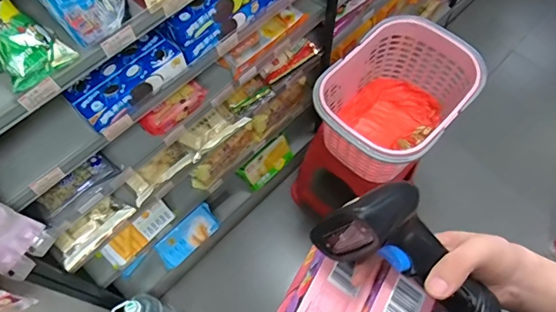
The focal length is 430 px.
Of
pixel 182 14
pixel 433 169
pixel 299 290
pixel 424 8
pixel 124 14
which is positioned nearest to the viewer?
pixel 299 290

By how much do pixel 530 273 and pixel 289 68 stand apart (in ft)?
2.991

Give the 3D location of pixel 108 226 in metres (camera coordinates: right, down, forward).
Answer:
(-0.399, 0.166, 1.013)

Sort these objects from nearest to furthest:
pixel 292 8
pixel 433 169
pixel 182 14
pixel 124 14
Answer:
pixel 124 14 < pixel 182 14 < pixel 292 8 < pixel 433 169

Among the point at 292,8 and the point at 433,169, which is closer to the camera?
the point at 292,8

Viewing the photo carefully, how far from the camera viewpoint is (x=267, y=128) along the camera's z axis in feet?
4.358

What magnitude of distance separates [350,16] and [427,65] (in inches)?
10.75

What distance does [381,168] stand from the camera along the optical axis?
3.690ft

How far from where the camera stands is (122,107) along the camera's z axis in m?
0.785

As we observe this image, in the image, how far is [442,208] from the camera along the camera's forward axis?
1.617 metres

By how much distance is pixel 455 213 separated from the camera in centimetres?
162.0

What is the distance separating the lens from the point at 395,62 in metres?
1.260

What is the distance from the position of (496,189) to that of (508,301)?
1.368 metres

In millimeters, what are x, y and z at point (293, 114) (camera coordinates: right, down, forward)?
(53, -140, 1438)

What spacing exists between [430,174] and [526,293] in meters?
1.285

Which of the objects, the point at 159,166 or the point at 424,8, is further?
the point at 424,8

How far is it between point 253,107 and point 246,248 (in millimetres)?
795

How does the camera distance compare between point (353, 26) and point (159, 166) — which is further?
point (353, 26)

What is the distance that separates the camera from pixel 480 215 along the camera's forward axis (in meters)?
1.615

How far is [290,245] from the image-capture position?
184.5 centimetres

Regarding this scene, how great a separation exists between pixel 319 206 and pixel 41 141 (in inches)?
39.15

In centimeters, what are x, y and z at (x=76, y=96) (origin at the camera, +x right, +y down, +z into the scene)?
(-36.5, -10.8, 77.8)

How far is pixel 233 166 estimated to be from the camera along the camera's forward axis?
1.320 meters
